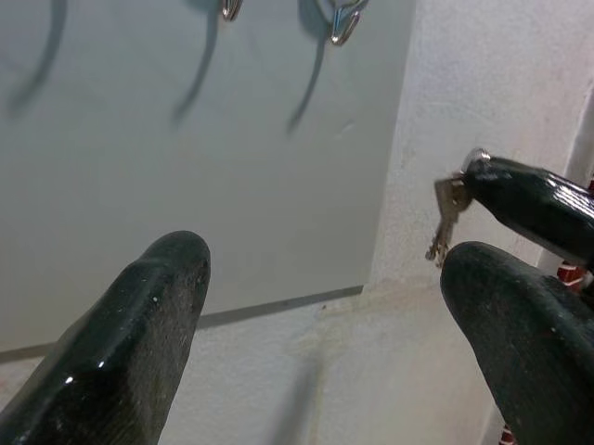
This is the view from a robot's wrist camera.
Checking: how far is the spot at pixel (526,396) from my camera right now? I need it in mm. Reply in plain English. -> The spot at pixel (526,396) lies at roughly 69 millimetres from the camera.
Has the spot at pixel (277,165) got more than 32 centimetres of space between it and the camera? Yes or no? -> no
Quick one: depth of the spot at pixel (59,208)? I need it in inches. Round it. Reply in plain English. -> Looking through the camera, the spot at pixel (59,208) is about 7 inches away.
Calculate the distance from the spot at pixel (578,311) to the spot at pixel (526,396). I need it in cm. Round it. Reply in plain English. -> The spot at pixel (578,311) and the spot at pixel (526,396) sit about 2 centimetres from each other.
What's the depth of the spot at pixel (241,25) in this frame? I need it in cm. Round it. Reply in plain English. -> The spot at pixel (241,25) is at a depth of 18 centimetres.
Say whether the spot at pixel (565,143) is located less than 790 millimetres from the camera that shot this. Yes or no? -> yes
